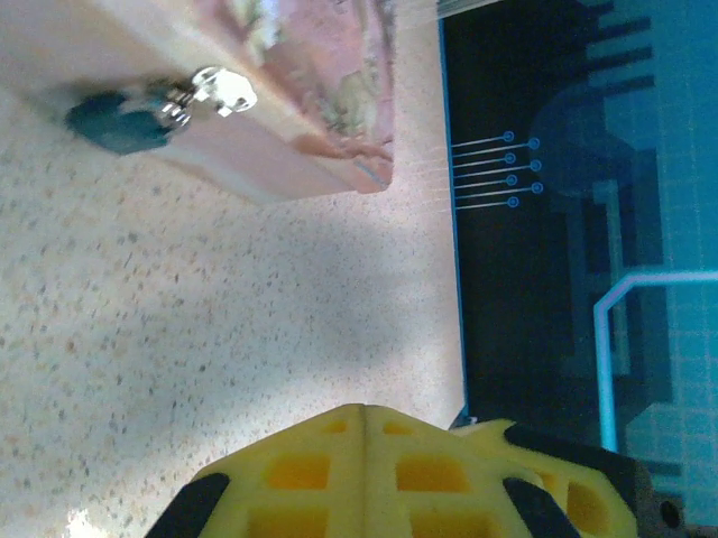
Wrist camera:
Is the surface at [545, 30] farther from the camera than the surface at [149, 328], or is it the other way around? Answer: the surface at [545, 30]
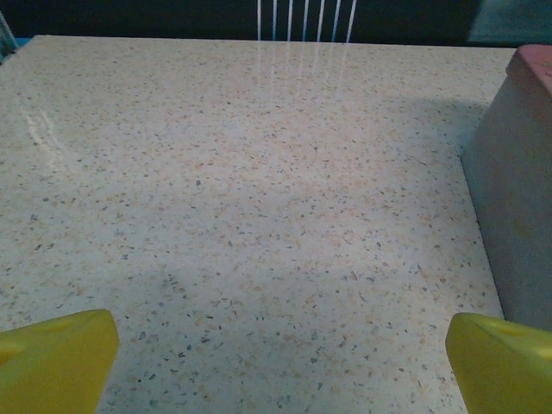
Is the surface at [269, 60] farther from the camera than the surface at [521, 363], or is it the other way around? Answer: the surface at [269, 60]
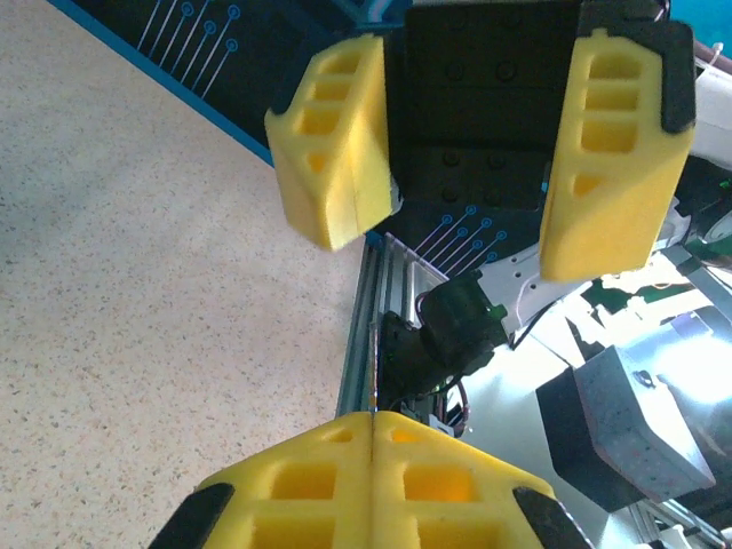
Is the surface at [41, 472] farther from the camera than the surface at [578, 515], or is it the other way around? Answer: the surface at [578, 515]
